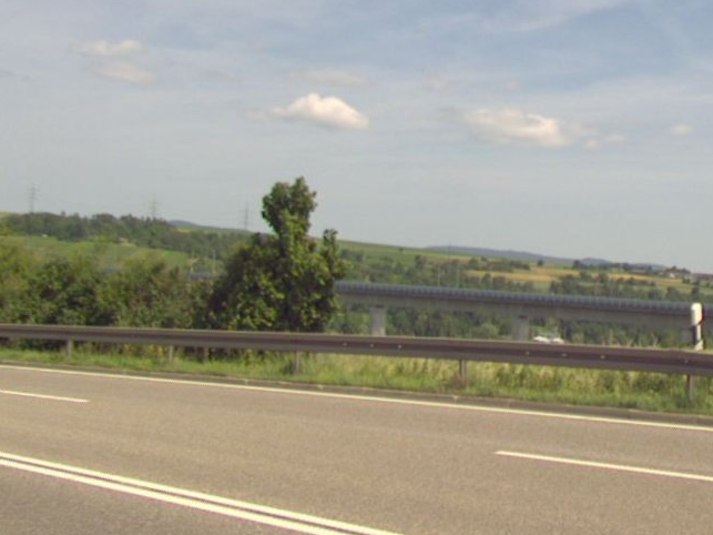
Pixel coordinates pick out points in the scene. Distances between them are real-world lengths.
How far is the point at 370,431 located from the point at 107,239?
2002 centimetres

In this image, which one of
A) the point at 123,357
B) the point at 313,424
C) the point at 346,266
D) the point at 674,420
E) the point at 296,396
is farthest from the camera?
the point at 123,357

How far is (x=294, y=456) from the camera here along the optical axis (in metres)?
10.7

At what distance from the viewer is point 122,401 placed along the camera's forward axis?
57.1 ft

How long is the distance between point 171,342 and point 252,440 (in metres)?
10.5

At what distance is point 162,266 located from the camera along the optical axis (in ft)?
94.8

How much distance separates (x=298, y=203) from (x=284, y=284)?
1.78m

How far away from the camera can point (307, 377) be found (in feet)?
63.3

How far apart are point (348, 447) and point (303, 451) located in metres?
0.45

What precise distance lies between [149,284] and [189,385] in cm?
884

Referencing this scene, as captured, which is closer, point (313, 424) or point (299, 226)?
point (313, 424)

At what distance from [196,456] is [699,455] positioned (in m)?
4.74

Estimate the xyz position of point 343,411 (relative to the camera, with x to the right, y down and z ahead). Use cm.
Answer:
(-15, 189, 1518)

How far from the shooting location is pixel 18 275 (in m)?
35.8

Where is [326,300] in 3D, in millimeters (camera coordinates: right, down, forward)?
(-567, 676, 23458)

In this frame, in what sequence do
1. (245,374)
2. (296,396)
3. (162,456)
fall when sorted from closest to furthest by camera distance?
1. (162,456)
2. (296,396)
3. (245,374)

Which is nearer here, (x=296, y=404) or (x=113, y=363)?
(x=296, y=404)

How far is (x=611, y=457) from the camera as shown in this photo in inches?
396

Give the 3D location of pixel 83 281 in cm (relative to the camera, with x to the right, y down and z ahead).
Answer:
(-702, 37, 3061)

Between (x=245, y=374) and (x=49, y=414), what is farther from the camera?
(x=245, y=374)

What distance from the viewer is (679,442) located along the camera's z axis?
1105 cm

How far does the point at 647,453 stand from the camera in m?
10.2

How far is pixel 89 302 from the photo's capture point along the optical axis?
30.1 metres
